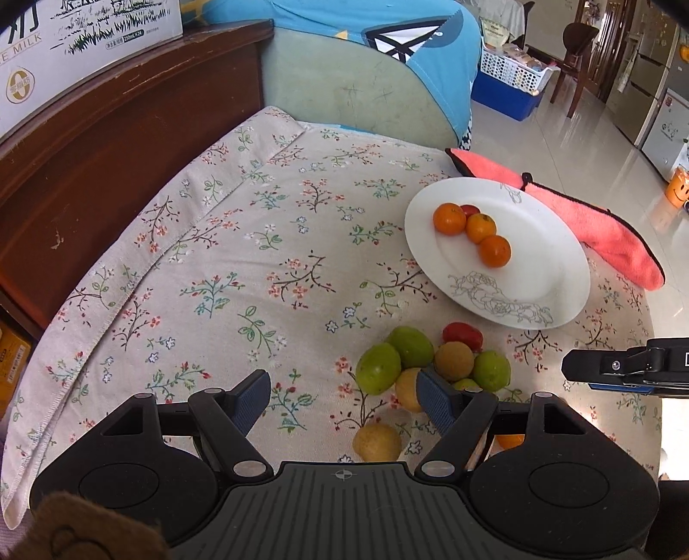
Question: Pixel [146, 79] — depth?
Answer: ~19.8cm

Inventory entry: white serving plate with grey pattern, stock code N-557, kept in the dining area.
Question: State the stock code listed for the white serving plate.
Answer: The stock code for the white serving plate is N-557.

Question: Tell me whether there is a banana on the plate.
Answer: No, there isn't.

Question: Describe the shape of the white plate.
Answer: Round

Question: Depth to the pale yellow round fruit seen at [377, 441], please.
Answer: ~17.2cm

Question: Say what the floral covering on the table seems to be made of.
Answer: Fabric

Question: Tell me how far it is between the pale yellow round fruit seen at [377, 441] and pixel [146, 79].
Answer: ~34.1cm

